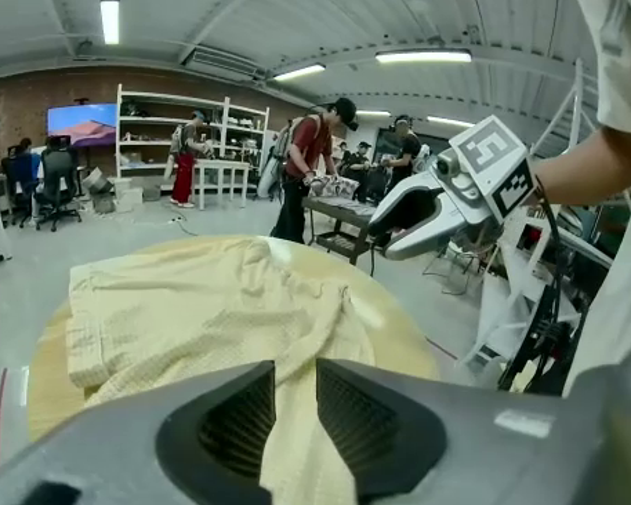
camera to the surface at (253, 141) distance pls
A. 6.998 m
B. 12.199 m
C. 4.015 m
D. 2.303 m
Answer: C.
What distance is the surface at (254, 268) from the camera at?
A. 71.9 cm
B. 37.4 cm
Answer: B.
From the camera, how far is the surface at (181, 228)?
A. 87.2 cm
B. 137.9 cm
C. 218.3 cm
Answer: C.
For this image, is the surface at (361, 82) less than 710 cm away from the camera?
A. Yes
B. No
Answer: A.
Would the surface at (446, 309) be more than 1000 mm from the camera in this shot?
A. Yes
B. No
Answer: A.
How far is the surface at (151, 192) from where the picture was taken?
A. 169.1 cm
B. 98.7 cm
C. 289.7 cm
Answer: C.
